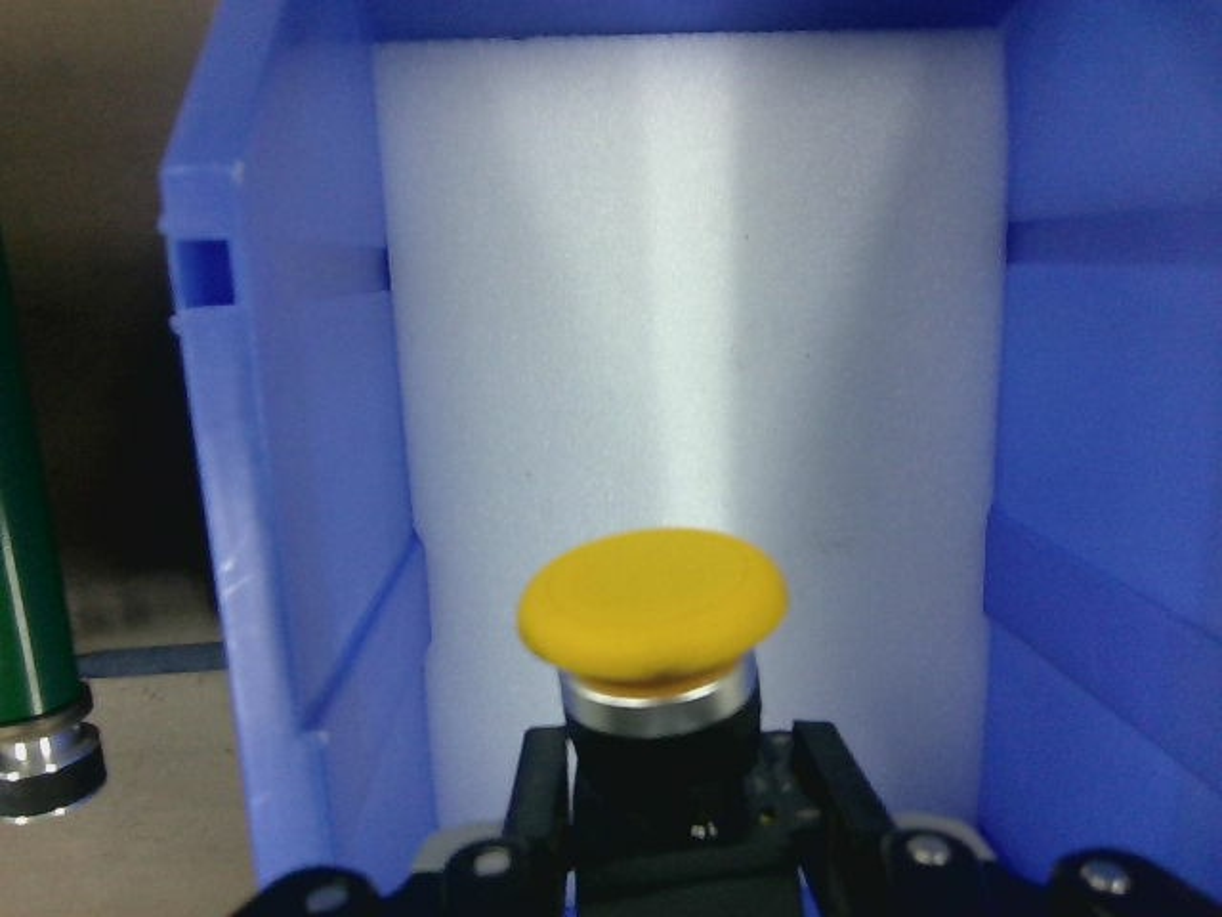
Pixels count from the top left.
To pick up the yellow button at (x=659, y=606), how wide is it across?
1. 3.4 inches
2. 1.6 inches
2

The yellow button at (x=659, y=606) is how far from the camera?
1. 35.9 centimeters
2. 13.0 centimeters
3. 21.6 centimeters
2

